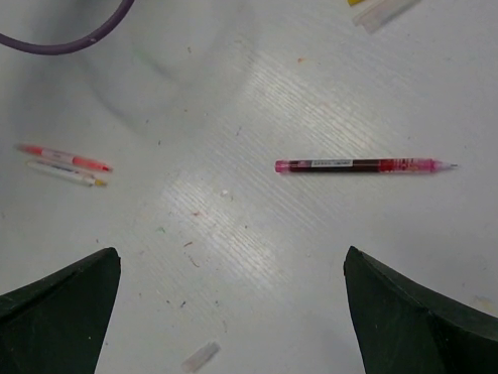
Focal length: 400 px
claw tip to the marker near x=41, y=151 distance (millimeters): 367
